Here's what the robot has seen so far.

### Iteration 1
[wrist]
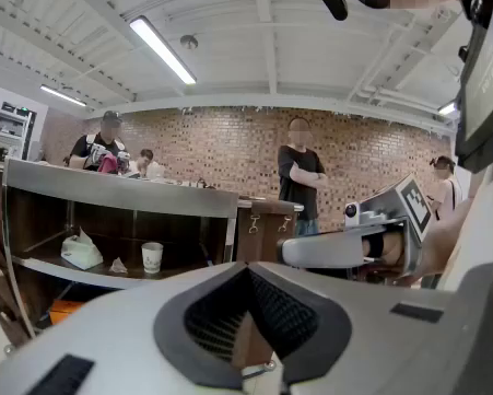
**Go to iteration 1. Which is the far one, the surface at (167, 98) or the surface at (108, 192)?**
surface at (167, 98)

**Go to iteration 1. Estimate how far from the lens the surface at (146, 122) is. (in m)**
2.51


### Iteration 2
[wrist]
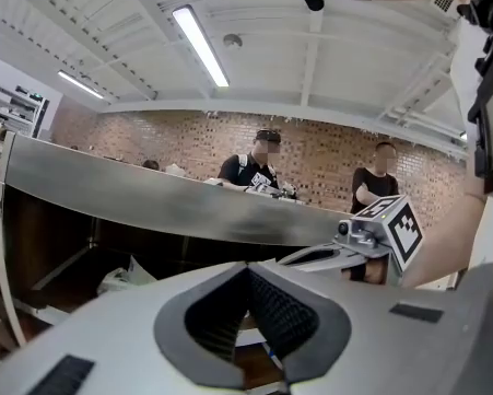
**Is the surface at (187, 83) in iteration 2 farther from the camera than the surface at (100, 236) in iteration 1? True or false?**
True.

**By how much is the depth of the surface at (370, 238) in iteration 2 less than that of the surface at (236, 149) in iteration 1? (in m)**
2.14

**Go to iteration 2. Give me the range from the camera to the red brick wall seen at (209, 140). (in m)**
2.36

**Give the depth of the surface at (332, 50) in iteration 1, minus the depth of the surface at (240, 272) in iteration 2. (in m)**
1.23

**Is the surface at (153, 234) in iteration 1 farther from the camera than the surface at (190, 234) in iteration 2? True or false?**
True.

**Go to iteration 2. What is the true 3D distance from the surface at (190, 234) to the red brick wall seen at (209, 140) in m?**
2.38

